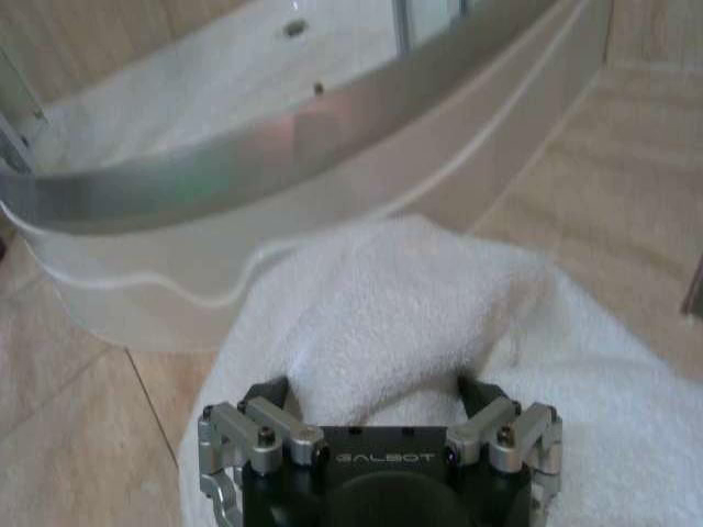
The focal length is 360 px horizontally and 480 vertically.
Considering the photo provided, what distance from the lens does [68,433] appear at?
0.452 meters

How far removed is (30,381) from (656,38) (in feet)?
3.492

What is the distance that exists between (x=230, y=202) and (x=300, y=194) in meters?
0.074

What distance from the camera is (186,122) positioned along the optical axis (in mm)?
671

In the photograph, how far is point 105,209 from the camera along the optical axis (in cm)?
38.4

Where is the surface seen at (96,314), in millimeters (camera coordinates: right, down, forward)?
(-355, 46, 485)

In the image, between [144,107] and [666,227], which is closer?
[666,227]

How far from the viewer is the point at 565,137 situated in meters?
0.552

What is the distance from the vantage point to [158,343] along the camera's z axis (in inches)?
18.34

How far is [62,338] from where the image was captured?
21.96 inches

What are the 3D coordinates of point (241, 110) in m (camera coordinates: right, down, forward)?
(-0.204, -0.215, 0.639)

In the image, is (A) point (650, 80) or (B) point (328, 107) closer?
(B) point (328, 107)

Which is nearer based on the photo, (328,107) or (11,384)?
(328,107)

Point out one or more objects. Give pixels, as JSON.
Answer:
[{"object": "towel", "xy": [385, 318]}]

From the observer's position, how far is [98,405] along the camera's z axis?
0.465m

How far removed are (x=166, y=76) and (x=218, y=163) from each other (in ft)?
2.017

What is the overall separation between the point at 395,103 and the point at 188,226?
0.247 meters

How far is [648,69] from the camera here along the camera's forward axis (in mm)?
606
